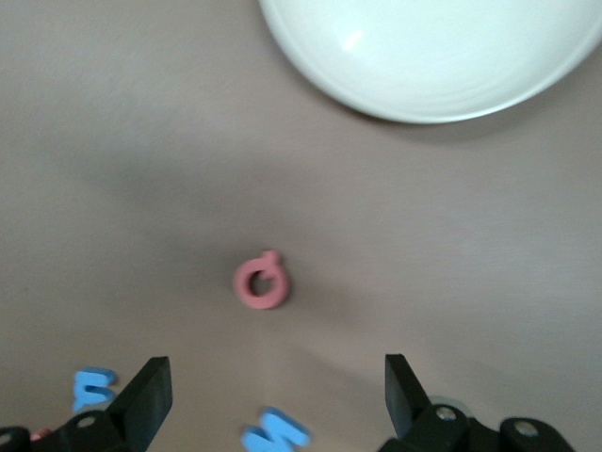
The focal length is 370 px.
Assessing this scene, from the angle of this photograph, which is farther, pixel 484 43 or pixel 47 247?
pixel 47 247

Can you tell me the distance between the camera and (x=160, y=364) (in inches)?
5.48

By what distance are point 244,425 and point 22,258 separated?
198mm

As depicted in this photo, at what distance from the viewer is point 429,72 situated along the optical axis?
221mm

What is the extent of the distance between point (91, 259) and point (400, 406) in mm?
227

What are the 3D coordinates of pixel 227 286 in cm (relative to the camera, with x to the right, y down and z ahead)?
(-4.9, 4.1, 24.5)

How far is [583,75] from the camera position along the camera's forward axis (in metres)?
0.215

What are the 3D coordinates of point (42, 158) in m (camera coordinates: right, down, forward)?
(-0.182, -0.047, 0.255)

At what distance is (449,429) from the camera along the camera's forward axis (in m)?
0.097

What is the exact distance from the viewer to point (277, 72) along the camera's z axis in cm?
23.4

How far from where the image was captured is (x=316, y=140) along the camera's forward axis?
0.767 feet

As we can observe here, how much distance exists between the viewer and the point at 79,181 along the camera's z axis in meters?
0.253

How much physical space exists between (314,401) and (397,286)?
95mm

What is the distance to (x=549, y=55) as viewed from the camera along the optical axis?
0.200 m

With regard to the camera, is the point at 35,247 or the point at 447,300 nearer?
the point at 447,300

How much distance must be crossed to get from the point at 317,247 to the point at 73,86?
0.201 meters

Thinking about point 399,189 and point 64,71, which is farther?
point 64,71

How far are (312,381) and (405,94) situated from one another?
0.633ft

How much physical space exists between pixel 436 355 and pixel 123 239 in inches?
8.76

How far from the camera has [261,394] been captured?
9.65 inches

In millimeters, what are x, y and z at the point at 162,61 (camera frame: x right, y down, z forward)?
(-93, -110, 243)
